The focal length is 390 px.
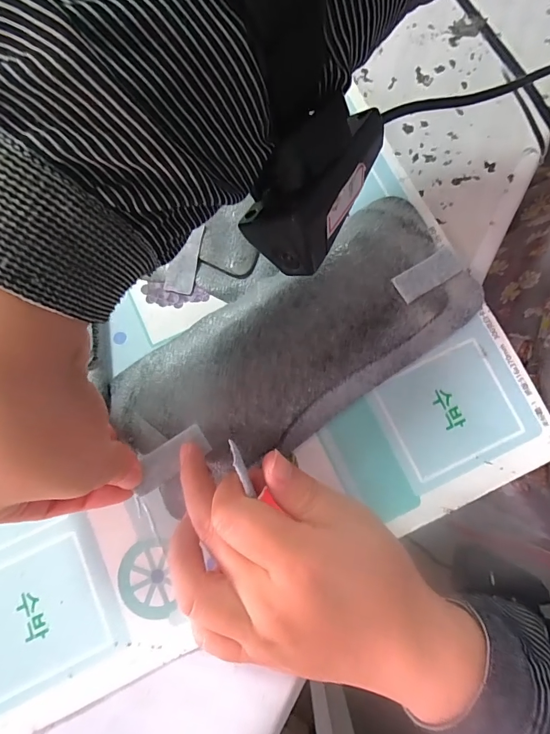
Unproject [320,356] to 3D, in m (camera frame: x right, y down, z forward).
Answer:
(0.027, -0.006, 0.227)

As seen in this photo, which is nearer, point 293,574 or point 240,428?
point 293,574

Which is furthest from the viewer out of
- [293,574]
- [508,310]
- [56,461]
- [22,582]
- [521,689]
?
[508,310]

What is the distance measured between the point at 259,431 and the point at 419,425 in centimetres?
9.7

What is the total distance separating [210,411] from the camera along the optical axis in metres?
0.224

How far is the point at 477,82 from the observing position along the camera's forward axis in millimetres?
279

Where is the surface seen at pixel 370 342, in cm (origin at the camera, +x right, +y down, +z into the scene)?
(5.7, -1.5, 23.0)

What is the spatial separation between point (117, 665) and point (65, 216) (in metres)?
0.225

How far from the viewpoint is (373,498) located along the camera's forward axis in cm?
22.4

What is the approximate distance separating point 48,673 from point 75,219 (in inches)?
9.24

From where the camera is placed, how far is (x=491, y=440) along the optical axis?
0.230 m

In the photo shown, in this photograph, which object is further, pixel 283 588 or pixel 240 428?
pixel 240 428

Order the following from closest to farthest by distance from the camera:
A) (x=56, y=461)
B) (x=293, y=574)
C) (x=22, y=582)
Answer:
(x=56, y=461) < (x=293, y=574) < (x=22, y=582)

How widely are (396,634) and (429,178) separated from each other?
0.269 metres

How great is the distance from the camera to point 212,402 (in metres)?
0.224

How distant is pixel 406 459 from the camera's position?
230 mm

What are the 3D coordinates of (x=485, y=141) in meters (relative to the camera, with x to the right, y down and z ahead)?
(0.147, -0.157, 0.270)

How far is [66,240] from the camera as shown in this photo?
0.313 ft

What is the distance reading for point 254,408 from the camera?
0.223m

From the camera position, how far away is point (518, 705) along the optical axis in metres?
0.180

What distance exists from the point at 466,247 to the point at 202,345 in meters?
0.181
